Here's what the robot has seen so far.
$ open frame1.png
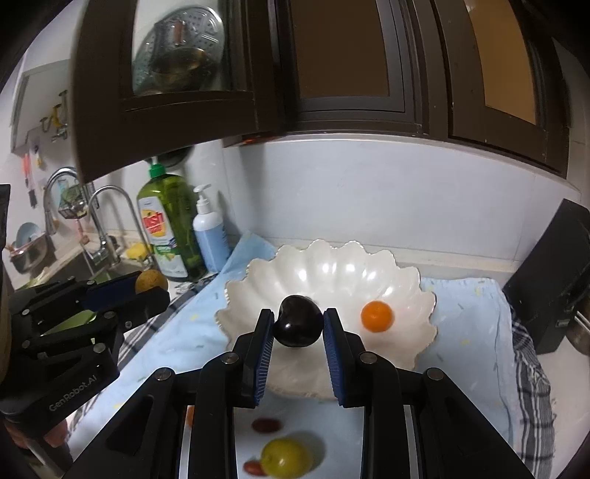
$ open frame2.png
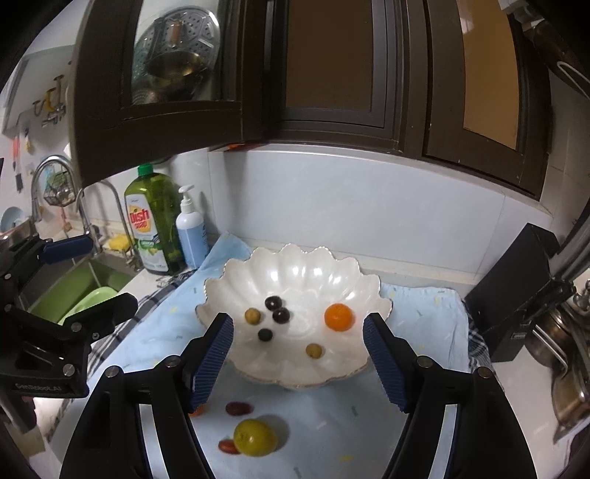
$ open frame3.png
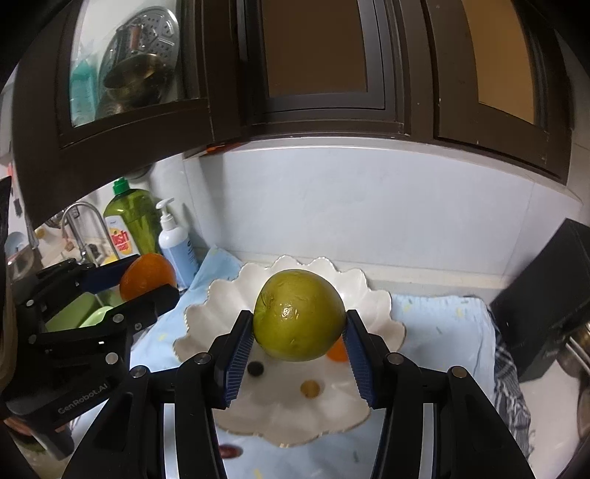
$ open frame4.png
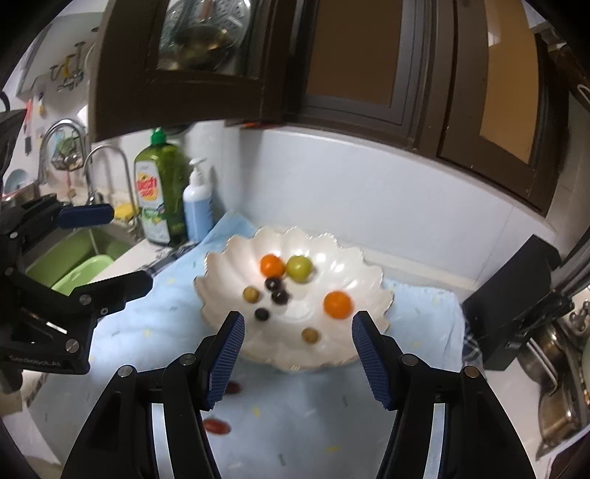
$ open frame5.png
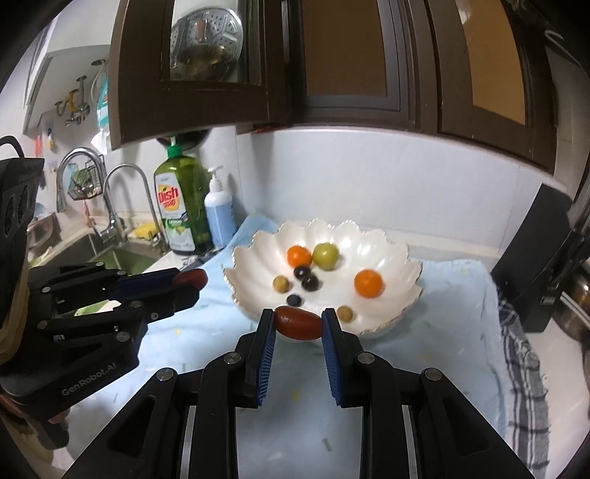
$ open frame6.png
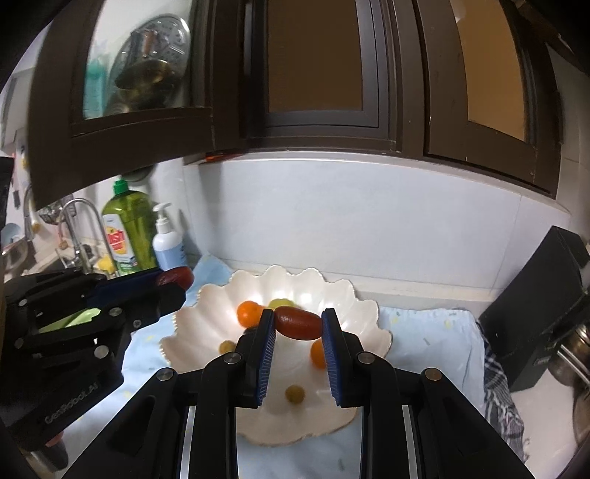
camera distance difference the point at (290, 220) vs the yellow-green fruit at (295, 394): 13cm
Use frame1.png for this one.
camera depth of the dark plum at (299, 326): 11cm
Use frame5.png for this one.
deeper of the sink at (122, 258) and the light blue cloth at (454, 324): The sink
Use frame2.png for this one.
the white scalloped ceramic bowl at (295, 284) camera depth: 42cm
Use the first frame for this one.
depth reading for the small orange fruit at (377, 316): 28cm
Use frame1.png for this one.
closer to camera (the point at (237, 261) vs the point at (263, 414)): The point at (263, 414)
